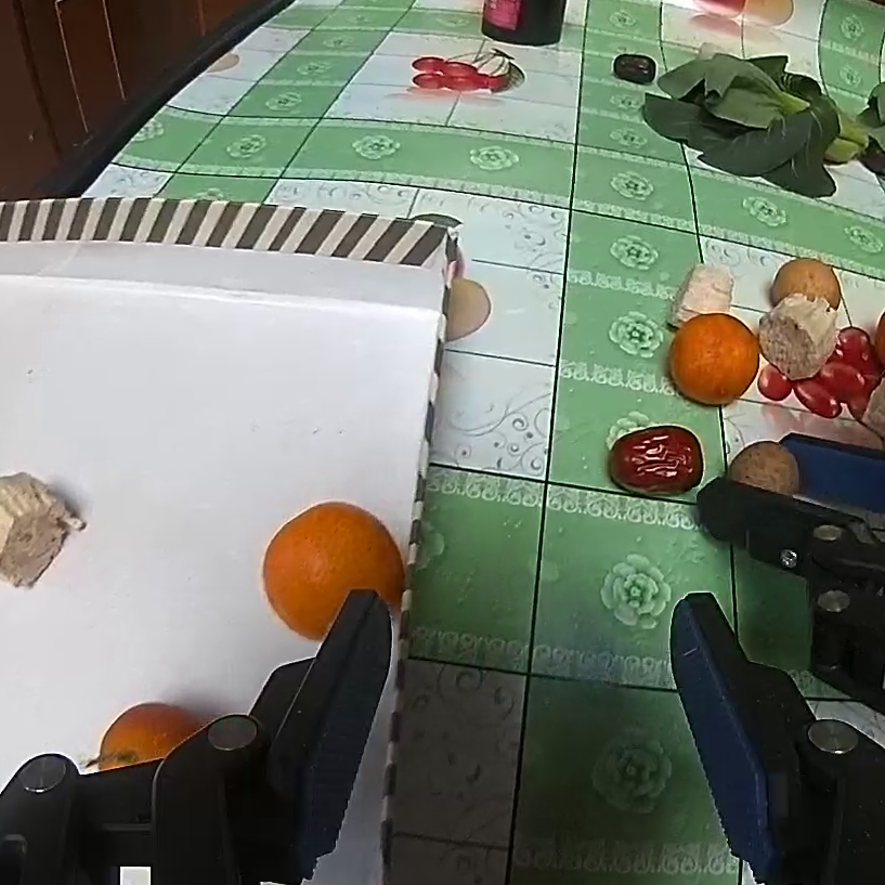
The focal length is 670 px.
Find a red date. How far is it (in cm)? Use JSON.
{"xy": [656, 460], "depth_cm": 19.0}
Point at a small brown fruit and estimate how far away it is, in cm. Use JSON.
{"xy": [765, 466], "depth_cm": 18.9}
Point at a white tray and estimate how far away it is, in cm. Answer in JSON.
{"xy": [191, 220], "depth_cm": 20.1}
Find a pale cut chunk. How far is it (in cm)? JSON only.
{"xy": [23, 529], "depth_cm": 13.9}
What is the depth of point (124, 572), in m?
0.159
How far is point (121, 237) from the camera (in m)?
0.203
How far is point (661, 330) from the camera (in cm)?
24.4
